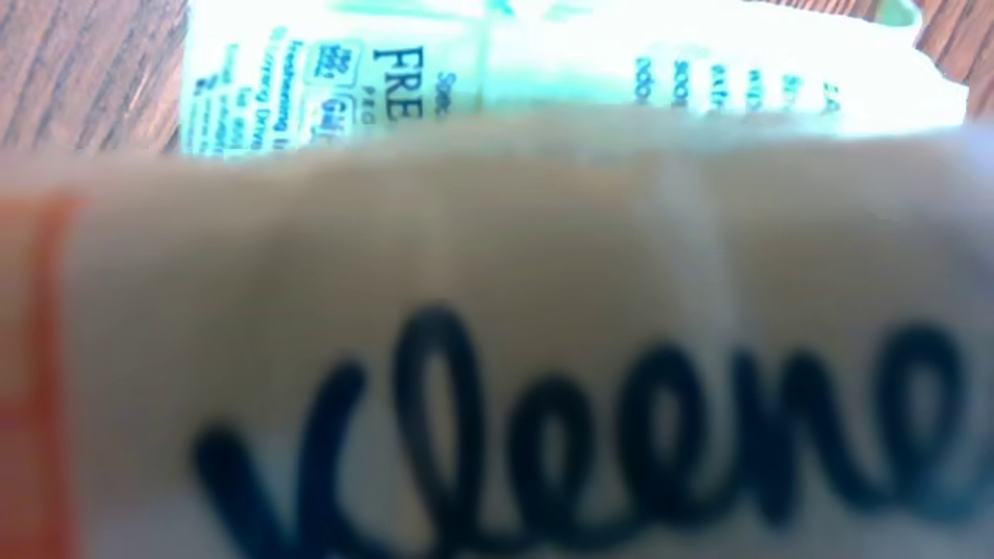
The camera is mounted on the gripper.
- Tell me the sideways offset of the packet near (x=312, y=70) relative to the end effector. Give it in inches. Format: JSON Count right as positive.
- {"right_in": -1.8}
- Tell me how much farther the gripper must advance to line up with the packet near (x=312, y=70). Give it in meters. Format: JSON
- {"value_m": 0.068}
